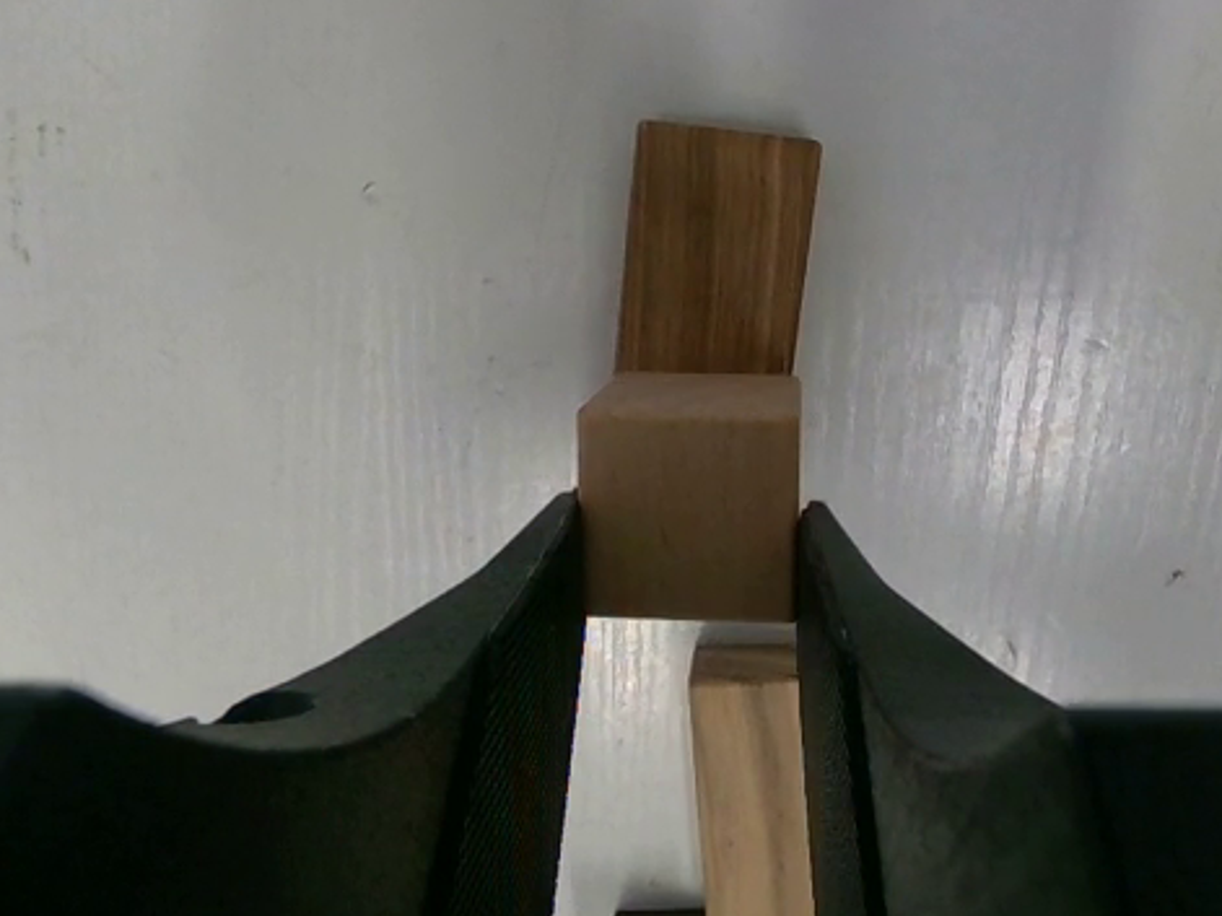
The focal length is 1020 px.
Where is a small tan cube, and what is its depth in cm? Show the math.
Location: (688, 455)
Edges: (580, 493), (798, 499)
Apparent size = √((798 − 580)² + (499 − 493)²) = 218 px
Real size ≈ 3.0 cm
Depth = focal length × real size ÷ apparent size = 1020 × 3.0 ÷ 218 = 14.0 cm
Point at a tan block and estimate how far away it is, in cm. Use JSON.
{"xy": [745, 688], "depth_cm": 18.2}
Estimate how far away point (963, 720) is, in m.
0.073
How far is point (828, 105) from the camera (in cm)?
17.2
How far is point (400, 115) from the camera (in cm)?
17.5
